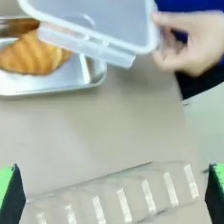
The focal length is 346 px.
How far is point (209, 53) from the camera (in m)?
0.454
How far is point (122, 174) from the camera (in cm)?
54.1
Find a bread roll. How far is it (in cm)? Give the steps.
Position in the image: (30, 56)
Edge pixels: (10, 44), (53, 71)
Span in the image = sqrt((53 - 10)^2 + (71 - 44)^2) = 51 px
Real span: about 8.0 cm
Distance from the camera = focal length * real span / span in the image = 346 * 8.0 / 51 = 54.3 cm
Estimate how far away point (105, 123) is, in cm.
56.7
